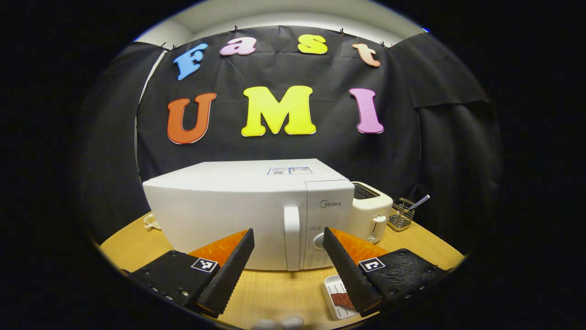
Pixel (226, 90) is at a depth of 0.570 meters.
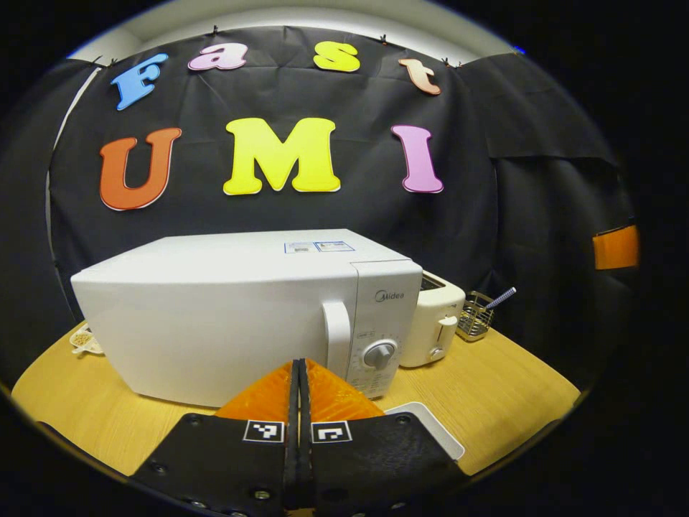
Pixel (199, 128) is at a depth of 0.468 meters.
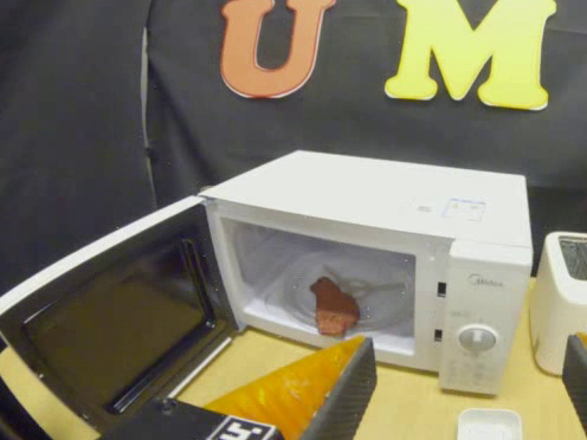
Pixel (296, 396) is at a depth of 0.110 meters.
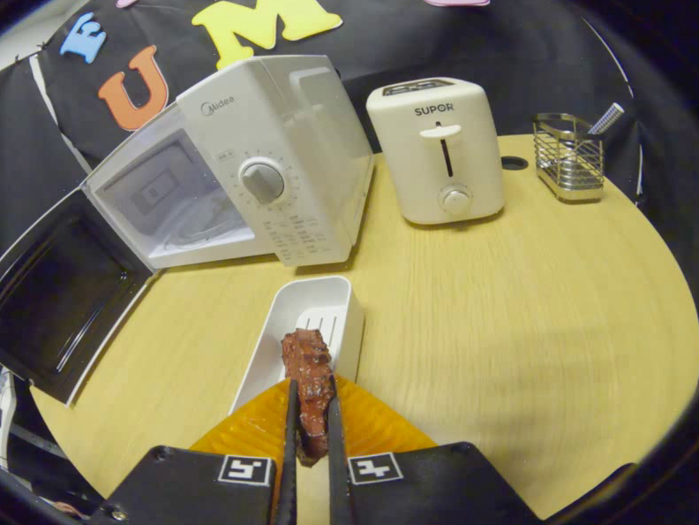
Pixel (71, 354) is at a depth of 0.251 meters.
